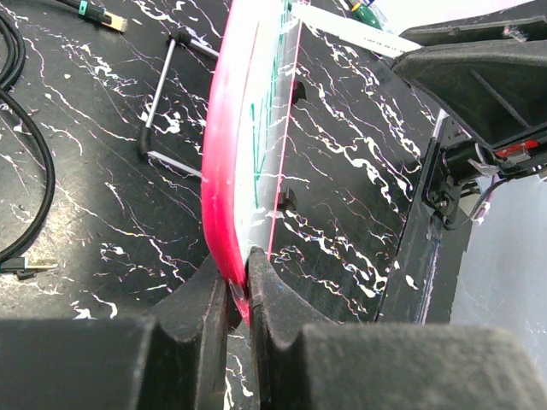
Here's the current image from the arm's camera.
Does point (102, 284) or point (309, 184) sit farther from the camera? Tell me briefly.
That's point (309, 184).
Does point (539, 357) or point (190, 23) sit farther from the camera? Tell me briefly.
That's point (539, 357).
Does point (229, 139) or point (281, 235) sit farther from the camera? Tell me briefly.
That's point (281, 235).
